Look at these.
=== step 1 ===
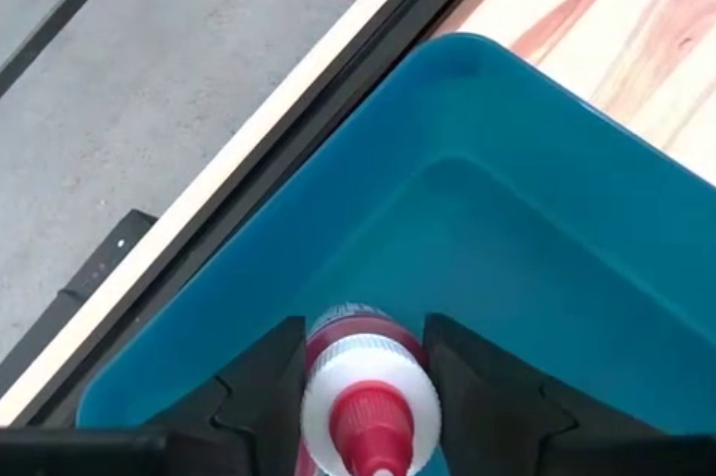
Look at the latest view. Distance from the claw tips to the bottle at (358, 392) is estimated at twenty-five millimetres.
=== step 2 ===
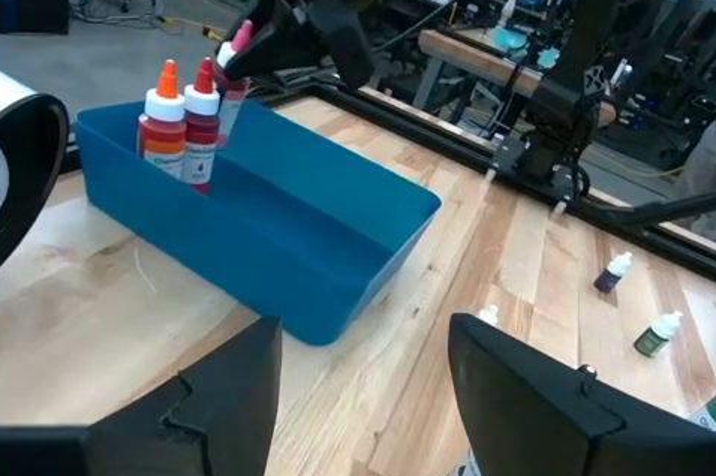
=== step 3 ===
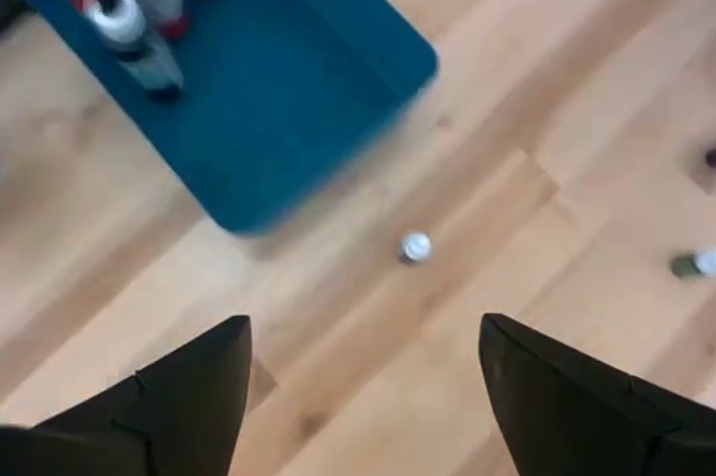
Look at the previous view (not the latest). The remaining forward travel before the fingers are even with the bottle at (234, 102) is three hundred thirty millimetres.
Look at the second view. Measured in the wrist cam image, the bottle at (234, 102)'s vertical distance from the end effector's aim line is thirty-six millimetres up.
